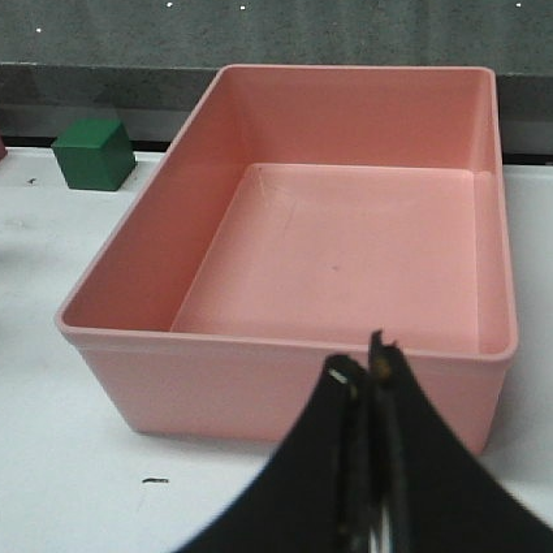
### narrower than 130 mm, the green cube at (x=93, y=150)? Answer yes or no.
yes

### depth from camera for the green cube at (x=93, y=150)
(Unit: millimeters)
580 mm

